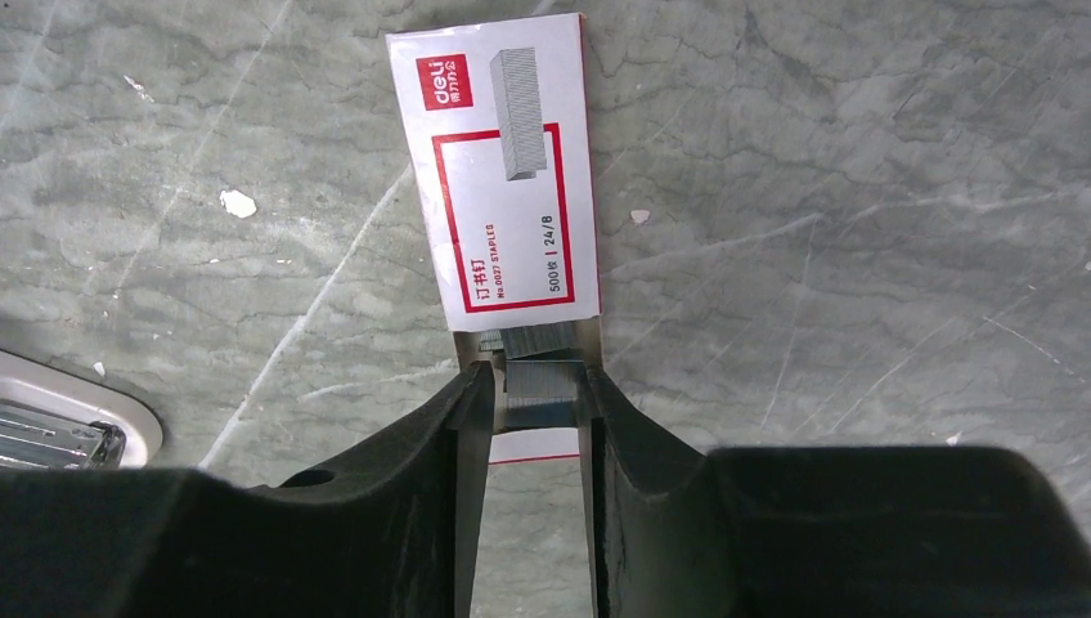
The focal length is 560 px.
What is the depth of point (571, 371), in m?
0.158
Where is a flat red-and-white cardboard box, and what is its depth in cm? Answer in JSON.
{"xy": [515, 193], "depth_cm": 12.3}
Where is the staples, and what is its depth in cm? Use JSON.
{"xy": [530, 343], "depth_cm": 15.4}
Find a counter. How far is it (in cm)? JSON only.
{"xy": [838, 193], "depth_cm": 14.0}
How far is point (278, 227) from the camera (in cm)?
13.7
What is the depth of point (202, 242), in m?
0.138
